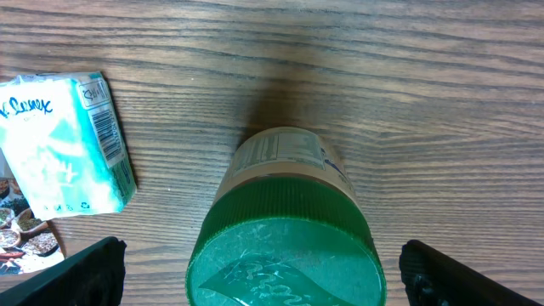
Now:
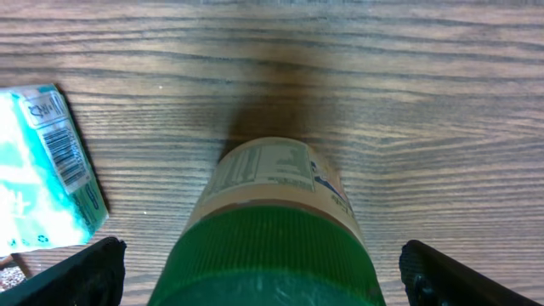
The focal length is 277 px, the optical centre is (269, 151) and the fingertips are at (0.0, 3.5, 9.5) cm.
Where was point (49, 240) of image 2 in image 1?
[90, 207]
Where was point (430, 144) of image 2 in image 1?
[422, 140]
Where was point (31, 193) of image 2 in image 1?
[79, 165]
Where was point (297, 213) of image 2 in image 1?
[313, 183]
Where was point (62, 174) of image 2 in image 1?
[104, 150]
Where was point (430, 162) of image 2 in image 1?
[422, 155]
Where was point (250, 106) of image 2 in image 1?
[268, 99]
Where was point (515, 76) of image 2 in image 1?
[497, 84]
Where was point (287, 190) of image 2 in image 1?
[304, 167]
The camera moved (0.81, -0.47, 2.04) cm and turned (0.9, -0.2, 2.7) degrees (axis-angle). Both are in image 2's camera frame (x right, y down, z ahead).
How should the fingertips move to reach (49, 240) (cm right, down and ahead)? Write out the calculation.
Same point in image 1: (90, 207)
Lens distortion: small
Corrected for the turn = (90, 207) rotated by (-0.9, 0.2, -2.7) degrees = (94, 220)
Parallax in x = 94 - 49 = 45 px
Pixels from centre = 94 - 269 = -175 px
Depth = (focal length * move right - pixels from centre * move ahead) / parallax = (277 * 0.81 - (-175) * 2.04) / 45 = (224.37 - (-357)) / 45 = 581.37 / 45 = 12.9 cm
Right of the camera: about -10.4 cm
Down from the camera: about 4.2 cm
Offset = (right, down, depth) - fingertips = (-10.4, 4.2, 12.9) - (0.0, 3.5, 9.5) = (-10.4, 0.7, 3.4) cm
If I closed now, would that point be between the fingertips? no
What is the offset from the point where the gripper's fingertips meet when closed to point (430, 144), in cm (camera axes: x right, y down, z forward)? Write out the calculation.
Same point in image 1: (422, 140)
Lens distortion: small
Corrected for the turn = (422, 140) rotated by (-0.9, 0.2, -2.7) degrees = (423, 137)
Parallax in x = 423 - 430 = -7 px, too small to triangulate
Depth by eye: about 13.3 cm
Right of the camera = (x - centre x) * depth / focal length = (430 - 269) * 13.3 / 277 = 7.7 cm
Down from the camera = (y - centre y) * depth / focal length = (144 - 151) * 13.3 / 277 = -0.3 cm
Offset = (right, down, depth) - fingertips = (7.7, -0.3, 13.3) - (0.0, 3.5, 9.5) = (7.7, -3.8, 3.8) cm
If I closed now, would that point be between the fingertips? no
